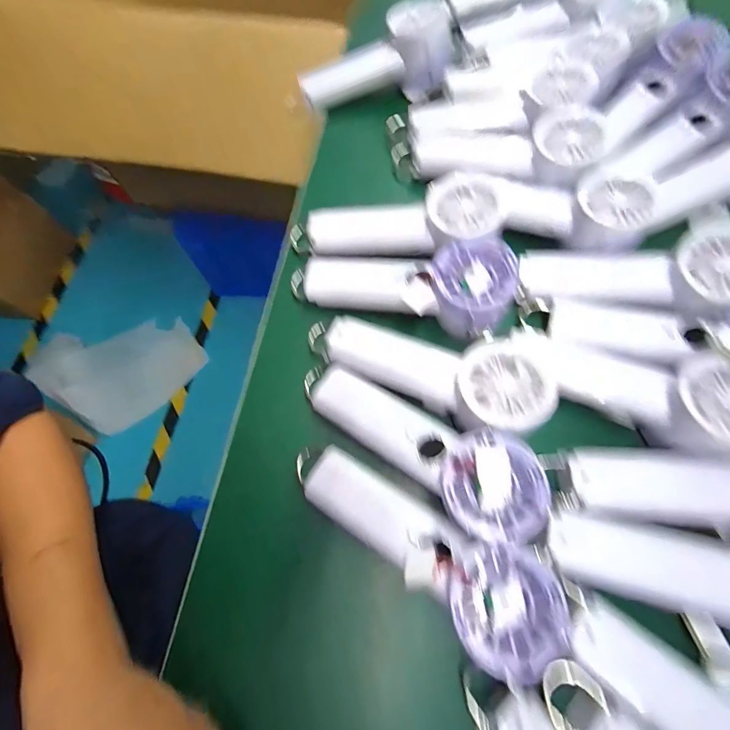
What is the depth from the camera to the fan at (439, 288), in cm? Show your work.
Edge pixels: (296, 297), (518, 271)
Real size across the view ≈ 19.9 cm
Size in pixels = √((518 − 296)² + (297 − 271)²) = 224 px
Focal length ≈ 360 px
Depth = focal length × real size / size in pixels = 360 × 19.9 / 224 = 32.0 cm
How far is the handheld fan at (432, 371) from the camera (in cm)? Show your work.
Edge pixels: (315, 354), (558, 391)
Real size across the view ≈ 19.5 cm
Size in pixels = √((558 − 315)² + (391 − 354)²) = 246 px
Depth = focal length × real size / size in pixels = 360 × 19.5 / 246 = 28.5 cm
